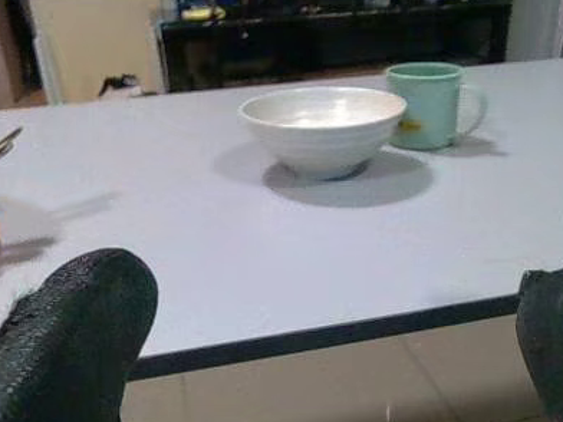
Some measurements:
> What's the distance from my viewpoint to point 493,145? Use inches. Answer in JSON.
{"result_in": 23.9}
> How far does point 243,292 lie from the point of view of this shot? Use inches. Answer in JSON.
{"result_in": 14.7}
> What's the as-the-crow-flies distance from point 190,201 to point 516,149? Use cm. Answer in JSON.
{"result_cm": 32.9}
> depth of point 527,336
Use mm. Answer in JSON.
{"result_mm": 98}
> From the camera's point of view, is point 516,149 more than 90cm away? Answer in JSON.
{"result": false}
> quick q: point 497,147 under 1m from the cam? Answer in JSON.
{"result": true}
